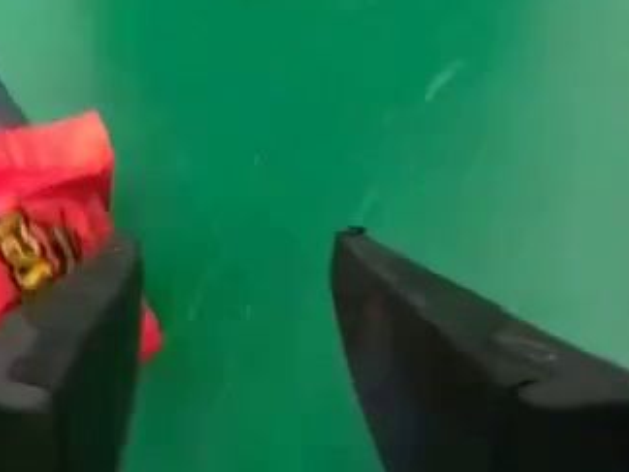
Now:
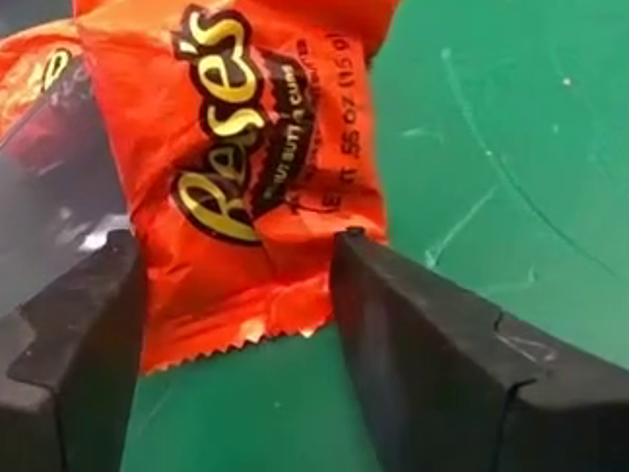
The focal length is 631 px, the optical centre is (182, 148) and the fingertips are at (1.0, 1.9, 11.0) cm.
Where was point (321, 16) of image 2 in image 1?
[69, 190]
